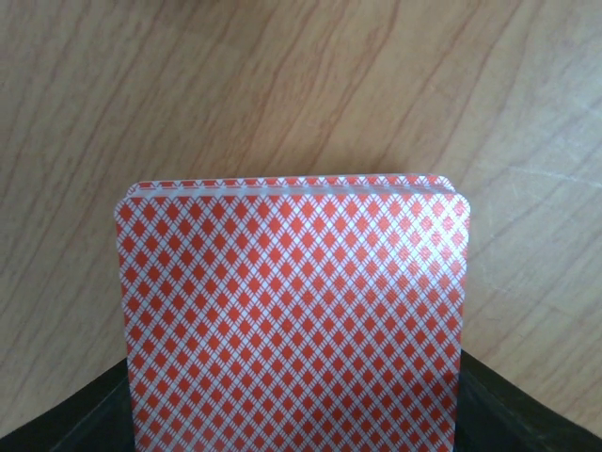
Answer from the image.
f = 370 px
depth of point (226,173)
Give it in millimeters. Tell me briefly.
The range from the camera to point (226,173) is 92 millimeters.
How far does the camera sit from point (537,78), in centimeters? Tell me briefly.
Point (537,78) appears at a camera distance of 7.9 centimeters.
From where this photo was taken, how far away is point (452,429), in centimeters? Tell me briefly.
Along the camera's viewing axis, point (452,429) is 7.5 centimeters out.
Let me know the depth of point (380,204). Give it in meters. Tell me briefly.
Point (380,204) is at a depth of 0.066 meters.
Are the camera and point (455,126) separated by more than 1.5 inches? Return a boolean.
true
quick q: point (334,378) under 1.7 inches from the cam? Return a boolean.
false
